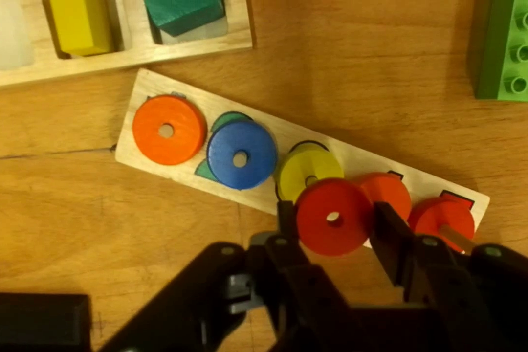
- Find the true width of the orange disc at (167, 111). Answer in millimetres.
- 38 millimetres, roughly.
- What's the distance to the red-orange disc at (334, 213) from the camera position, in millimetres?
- Around 162 millimetres.
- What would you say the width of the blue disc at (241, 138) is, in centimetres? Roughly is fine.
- Just about 4 centimetres.
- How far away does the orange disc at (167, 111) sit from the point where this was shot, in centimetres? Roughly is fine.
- Roughly 19 centimetres from the viewpoint.
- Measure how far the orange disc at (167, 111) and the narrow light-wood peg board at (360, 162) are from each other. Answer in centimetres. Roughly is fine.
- Around 11 centimetres.
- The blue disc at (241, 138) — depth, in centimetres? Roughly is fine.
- Maybe 19 centimetres.
